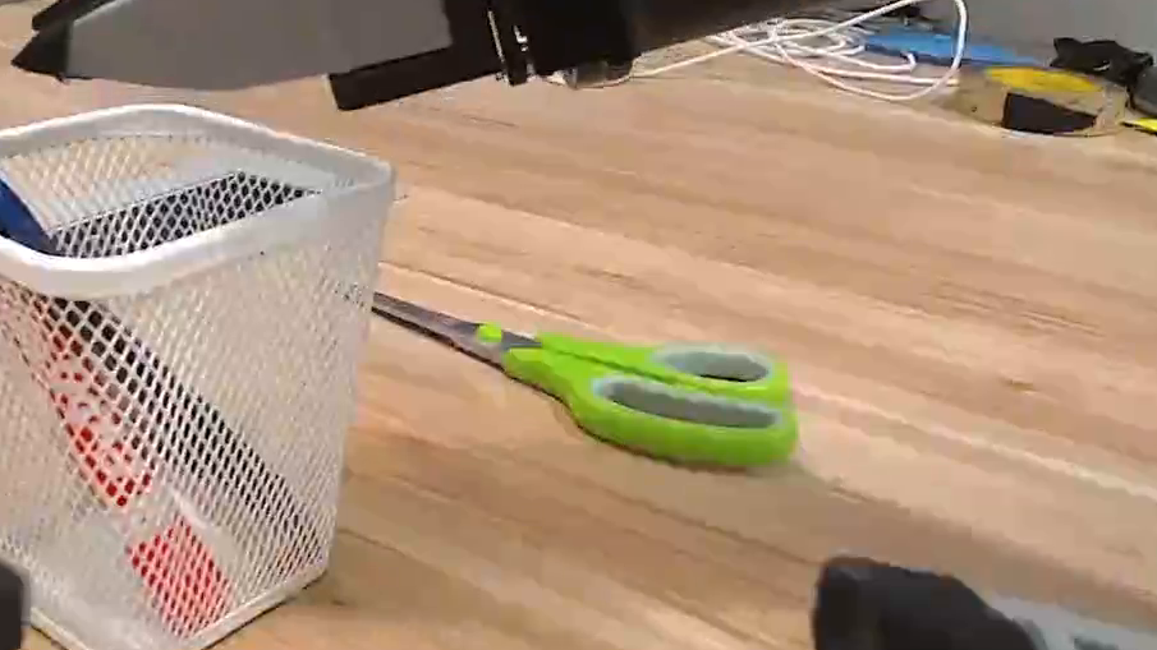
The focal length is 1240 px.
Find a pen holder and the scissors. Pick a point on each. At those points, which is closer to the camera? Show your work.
Pen holder: pixel (138, 396), depth ≈ 24.5 cm
Scissors: pixel (684, 405), depth ≈ 39.6 cm
Compare the depths: 24.5 < 39.6
Closer to the camera: pen holder
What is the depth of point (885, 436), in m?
0.405
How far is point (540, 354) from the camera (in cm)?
43.3
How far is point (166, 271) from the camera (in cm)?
23.4
